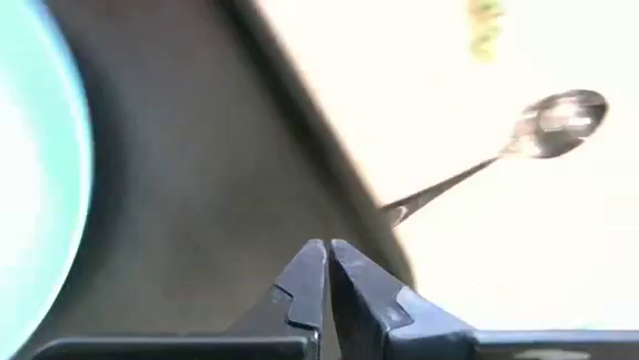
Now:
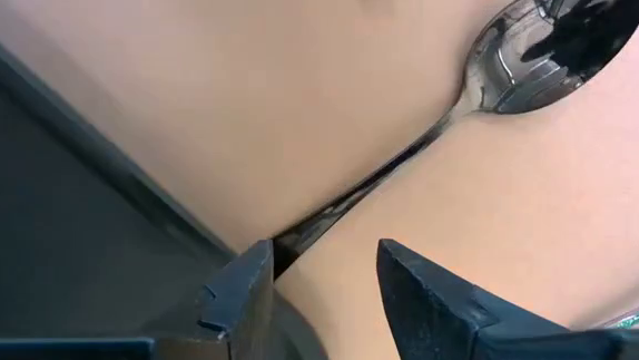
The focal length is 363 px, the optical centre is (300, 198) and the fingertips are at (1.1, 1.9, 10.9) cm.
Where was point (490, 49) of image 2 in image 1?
[535, 121]
